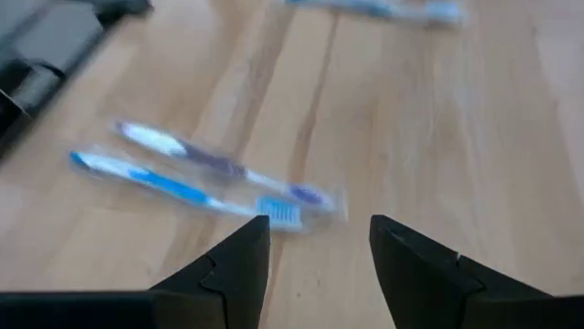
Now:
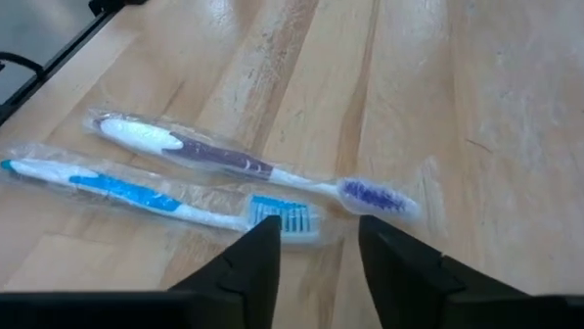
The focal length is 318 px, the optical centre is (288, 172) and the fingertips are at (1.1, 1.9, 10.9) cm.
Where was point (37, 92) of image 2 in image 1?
[61, 95]
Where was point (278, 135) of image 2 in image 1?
[253, 145]
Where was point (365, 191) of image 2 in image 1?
[308, 192]
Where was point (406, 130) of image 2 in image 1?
[338, 147]
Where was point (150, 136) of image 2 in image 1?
[162, 141]
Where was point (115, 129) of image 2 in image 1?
[135, 133]
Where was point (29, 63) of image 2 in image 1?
[53, 69]
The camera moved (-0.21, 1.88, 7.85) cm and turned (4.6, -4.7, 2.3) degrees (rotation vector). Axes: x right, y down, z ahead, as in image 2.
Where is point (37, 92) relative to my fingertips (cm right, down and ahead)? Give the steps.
Same point in image 1: (61, 95)
Lens distortion: small
Corrected for the turn = (61, 95) rotated by (-4.6, 4.7, -2.3) degrees = (99, 133)
Shift in x = 99 - 37 = 62 px
Pixels from centre = 99 - 288 = -189 px
Depth = (focal length * move right - pixels from centre * move ahead) / shift = (318 * (-0.21) - (-189) * 7.85) / 62 = (-66.78 - (-1483.65)) / 62 = 1416.87 / 62 = 22.9 cm
Right of the camera: about -18.3 cm
Down from the camera: about -5.9 cm
Offset = (right, down, depth) - fingertips = (-18.3, -5.9, 22.9) - (1.1, 1.9, 10.9) = (-19.4, -7.8, 12.0) cm
Would the fingertips close on that exact spot? no
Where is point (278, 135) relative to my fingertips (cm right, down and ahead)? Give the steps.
Same point in image 1: (253, 145)
Lens distortion: small
Corrected for the turn = (253, 145) rotated by (-4.6, 4.7, -2.3) degrees = (279, 172)
Shift in y = 172 - 135 = 37 px
Pixels from centre = 172 - 172 = 0 px
Depth = (focal length * move down - pixels from centre * move ahead) / shift = (318 * 1.88 - 0 * 7.85) / 37 = (597.84 - 0) / 37 = 597.84 / 37 = 16.2 cm
Right of the camera = (x - centre x) * depth / focal length = (278 - 288) * 16.2 / 318 = -0.5 cm
Down from the camera = (y - centre y) * depth / focal length = (135 - 172) * 16.2 / 318 = -1.9 cm
Offset = (right, down, depth) - fingertips = (-0.5, -1.9, 16.2) - (1.1, 1.9, 10.9) = (-1.6, -3.8, 5.3) cm
Would the fingertips close on that exact spot? no
